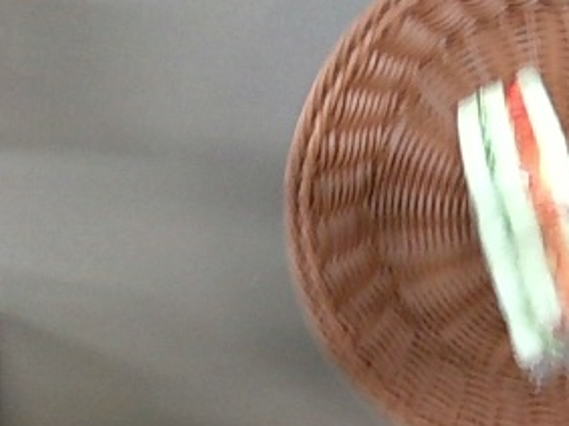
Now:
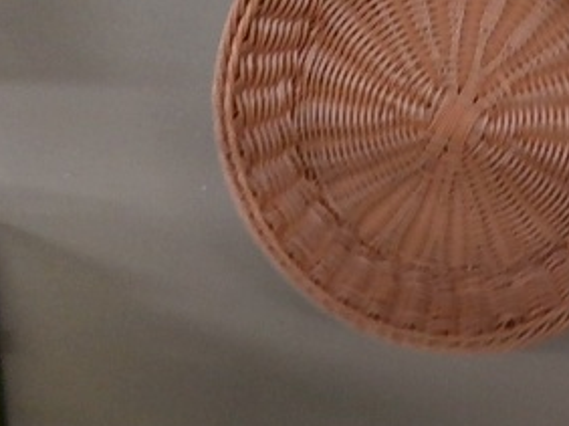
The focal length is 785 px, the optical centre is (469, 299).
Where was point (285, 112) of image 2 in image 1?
[363, 197]
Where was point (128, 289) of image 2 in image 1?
[155, 394]
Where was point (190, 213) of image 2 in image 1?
[236, 307]
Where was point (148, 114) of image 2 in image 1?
[193, 193]
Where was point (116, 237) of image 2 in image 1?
[144, 333]
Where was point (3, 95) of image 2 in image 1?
[17, 167]
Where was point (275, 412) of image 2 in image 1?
out of view
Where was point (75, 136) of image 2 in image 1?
[103, 216]
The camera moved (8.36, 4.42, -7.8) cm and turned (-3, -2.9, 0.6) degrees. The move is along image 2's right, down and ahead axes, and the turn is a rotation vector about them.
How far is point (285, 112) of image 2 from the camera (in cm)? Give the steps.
Match in image 1: (363, 197)
Lens distortion: small
Without the rotation = (363, 197) rotated by (3, 2.9, -0.6) degrees = (401, 156)
Disparity in x = 401 - 285 = 116 px
Pixels from centre = 401 - 469 = -68 px
Depth = (focal length * move right - pixels from centre * move ahead) / disparity = (785 * 8.36 - (-68) * (-7.8)) / 116 = (6562.6 - 530.4) / 116 = 6032.2 / 116 = 52.0 cm
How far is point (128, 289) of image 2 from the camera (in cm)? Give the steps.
Match in image 1: (155, 394)
Lens distortion: small
Without the rotation = (155, 394) rotated by (3, 2.9, -0.6) degrees = (202, 354)
Disparity in x = 202 - 128 = 74 px
Pixels from centre = 202 - 469 = -267 px
Depth = (focal length * move right - pixels from centre * move ahead) / disparity = (785 * 8.36 - (-267) * (-7.8)) / 74 = (6562.6 - 2082.6) / 74 = 4480 / 74 = 60.5 cm
